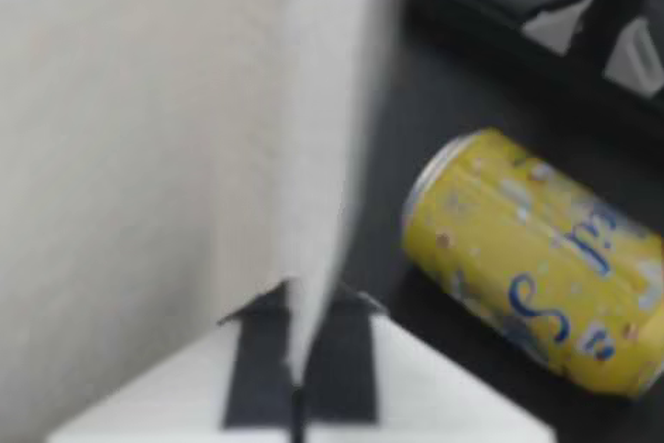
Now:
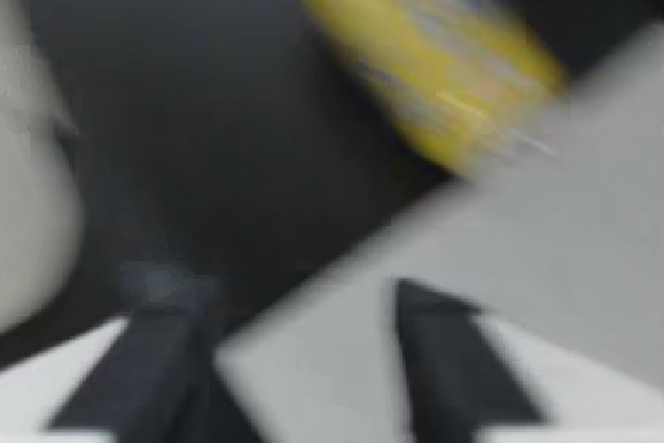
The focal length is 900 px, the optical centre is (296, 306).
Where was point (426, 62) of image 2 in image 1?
[561, 284]
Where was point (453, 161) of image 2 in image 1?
[611, 383]
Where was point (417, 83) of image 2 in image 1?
[557, 308]
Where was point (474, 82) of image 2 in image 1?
[622, 295]
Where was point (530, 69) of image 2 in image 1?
out of view
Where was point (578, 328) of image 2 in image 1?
out of view
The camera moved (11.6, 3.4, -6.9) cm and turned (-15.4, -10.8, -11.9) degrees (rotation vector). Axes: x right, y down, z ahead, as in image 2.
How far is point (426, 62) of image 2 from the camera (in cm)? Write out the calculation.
In image 1: (561, 284)
Lens distortion: small
Without the rotation = (561, 284) rotated by (15.4, 10.8, 11.9) degrees = (798, 106)
Disparity in x = 798 − 426 = 372 px
Pixels from centre = 798 − 296 = 502 px
Depth = (focal length × move right − pixels from centre × move ahead) / disparity = (900 × 11.6 − 502 × (-6.9)) / 372 = (10440 − (-3463.8)) / 372 = 13903.8 / 372 = 37.4 cm
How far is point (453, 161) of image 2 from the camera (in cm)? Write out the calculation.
In image 1: (611, 383)
Lens distortion: small
Without the rotation = (611, 383) rotated by (15.4, 10.8, 11.9) degrees = (819, 225)
Disparity in x = 819 − 453 = 366 px
Pixels from centre = 819 − 296 = 523 px
Depth = (focal length × move right − pixels from centre × move ahead) / disparity = (900 × 11.6 − 523 × (-6.9)) / 366 = (10440 − (-3608.7)) / 366 = 14048.7 / 366 = 38.4 cm
